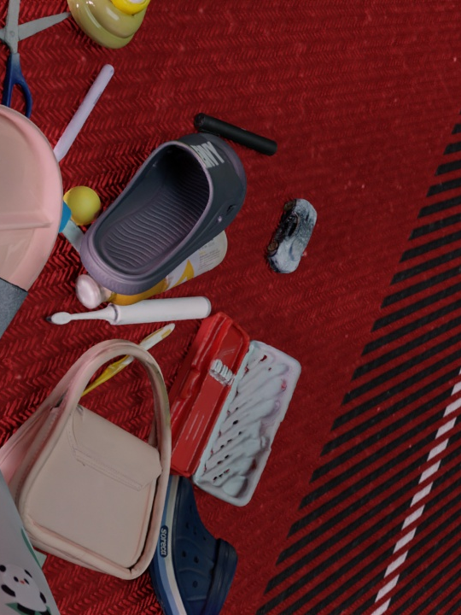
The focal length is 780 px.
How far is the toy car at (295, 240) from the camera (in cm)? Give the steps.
Edges: (306, 199), (276, 272)
Physical size parallel to the image plane: about 10.3 cm
Size in pixels = sqrt((306 - 276)^2 + (272 - 199)^2) = 79 px
Depth = focal length * physical size / size in pixels = 780 * 10.3 / 79 = 101.7 cm
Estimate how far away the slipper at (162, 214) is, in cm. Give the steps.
Edges: (96, 282), (231, 147)
Physical size parallel to the image plane: about 19.9 cm
Size in pixels = sqrt((231 - 96)^2 + (282 - 147)^2) = 191 px
Depth = focal length * physical size / size in pixels = 780 * 19.9 / 191 = 81.3 cm
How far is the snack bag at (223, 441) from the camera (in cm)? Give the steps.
Edges: (226, 407), (214, 484)
Physical size parallel to the image plane: about 9.8 cm
Size in pixels = sqrt((226 - 214)^2 + (484 - 407)^2) = 78 px
Depth = focal length * physical size / size in pixels = 780 * 9.8 / 78 = 98.0 cm
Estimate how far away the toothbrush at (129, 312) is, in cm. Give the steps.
Edges: (47, 318), (211, 306)
Physical size parallel to the image plane: about 18.3 cm
Size in pixels = sqrt((211 - 47)^2 + (318 - 306)^2) = 164 px
Depth = focal length * physical size / size in pixels = 780 * 18.3 / 164 = 87.0 cm
